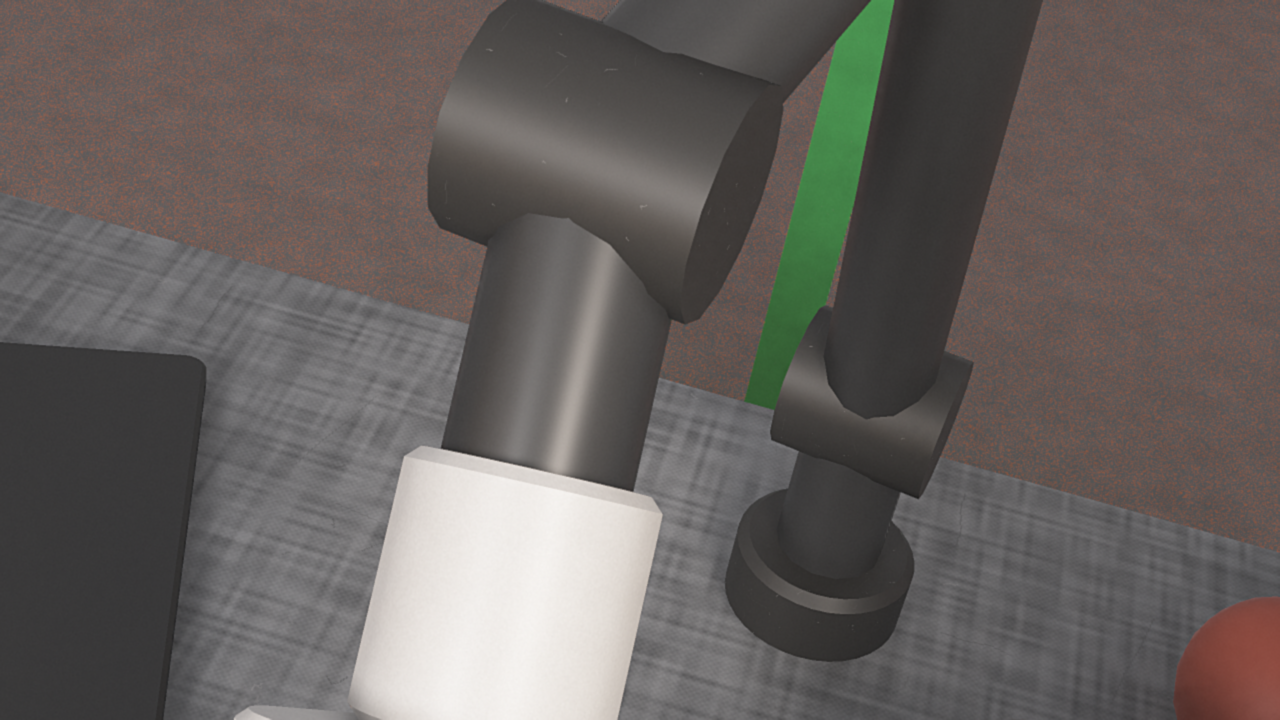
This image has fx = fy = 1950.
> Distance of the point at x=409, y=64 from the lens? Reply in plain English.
The camera is 9.5 ft from the point at x=409, y=64.
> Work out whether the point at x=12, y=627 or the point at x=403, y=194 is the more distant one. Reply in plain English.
Looks like the point at x=403, y=194.
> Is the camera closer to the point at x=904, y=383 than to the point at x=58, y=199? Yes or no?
yes
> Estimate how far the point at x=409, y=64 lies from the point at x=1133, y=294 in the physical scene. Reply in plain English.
approx 3.6 ft
